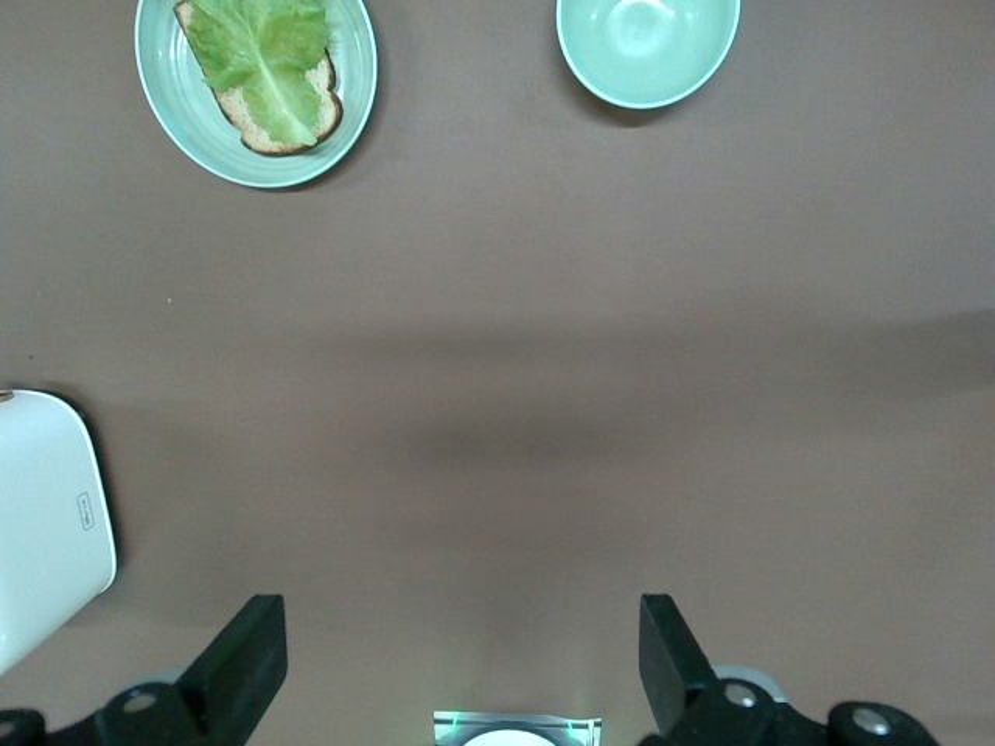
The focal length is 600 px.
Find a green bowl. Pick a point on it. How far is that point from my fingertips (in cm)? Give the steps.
Where the fingertips would meet: pixel (464, 607), depth ≈ 16.4 cm
Green bowl: pixel (641, 53), depth ≈ 48.9 cm
Ahead = object depth − fingertip depth = 48.9 − 16.4 = 32.5 cm
Right of the fingertips ≈ 12.4 cm
Down from the fingertips ≈ -32.9 cm
Total distance = √(ahead² + right² + down²) = √(32.5² + 12.4² + (-32.9)²) = 47.9 cm
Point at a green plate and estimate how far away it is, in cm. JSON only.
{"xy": [181, 100], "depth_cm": 51.1}
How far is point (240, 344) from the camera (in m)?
0.583
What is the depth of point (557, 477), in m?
0.608
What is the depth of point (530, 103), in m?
0.512
